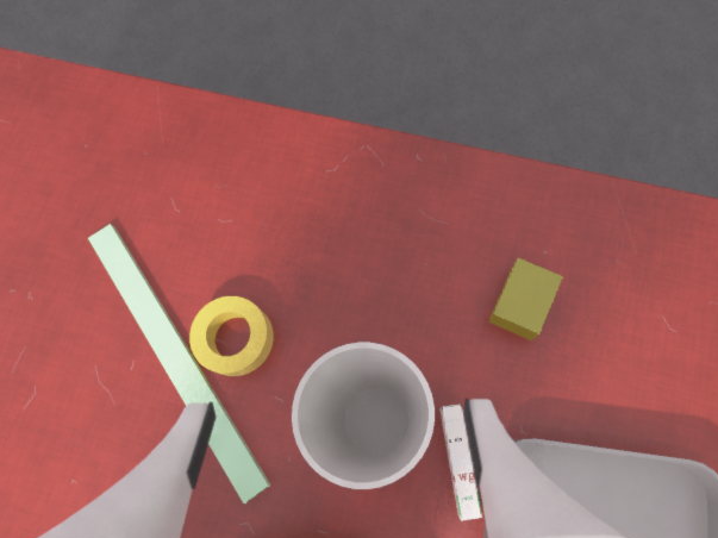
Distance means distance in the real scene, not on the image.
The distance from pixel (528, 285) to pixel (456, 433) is 11.1 cm.
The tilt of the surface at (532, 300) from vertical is 90°.
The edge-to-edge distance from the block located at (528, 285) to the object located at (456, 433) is 6.4 cm.
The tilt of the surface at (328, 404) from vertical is 6°.
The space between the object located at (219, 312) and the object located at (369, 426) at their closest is 6.4 cm.
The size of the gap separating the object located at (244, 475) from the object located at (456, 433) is 12.2 cm.
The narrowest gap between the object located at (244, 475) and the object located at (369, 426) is 5.8 cm.
